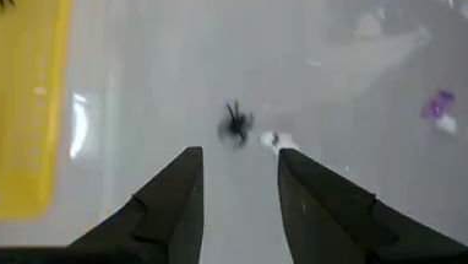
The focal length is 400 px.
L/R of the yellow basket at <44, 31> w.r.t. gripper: left
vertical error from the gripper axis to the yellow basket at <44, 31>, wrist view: up 1.9 cm
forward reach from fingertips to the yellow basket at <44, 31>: 9.4 cm
